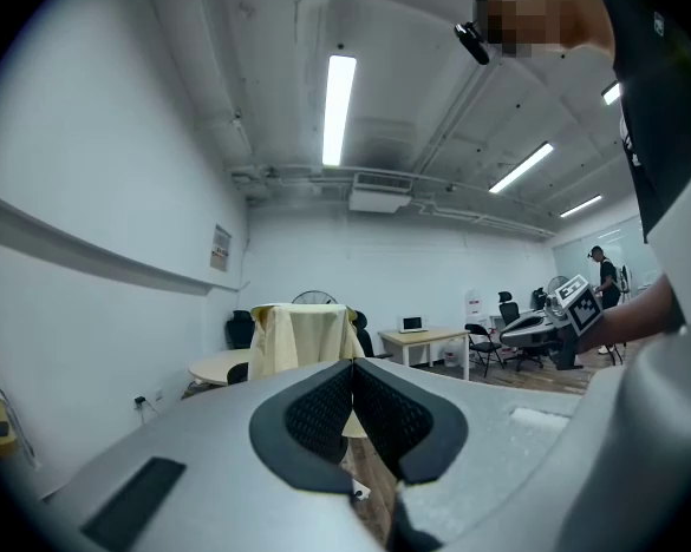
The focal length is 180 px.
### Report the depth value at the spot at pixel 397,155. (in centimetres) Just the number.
249.4

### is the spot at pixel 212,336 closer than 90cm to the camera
no

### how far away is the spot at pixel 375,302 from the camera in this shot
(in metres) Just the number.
3.029

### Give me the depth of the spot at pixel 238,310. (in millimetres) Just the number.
2487

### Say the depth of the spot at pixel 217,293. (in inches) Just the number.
86.9

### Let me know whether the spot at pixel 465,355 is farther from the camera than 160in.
no

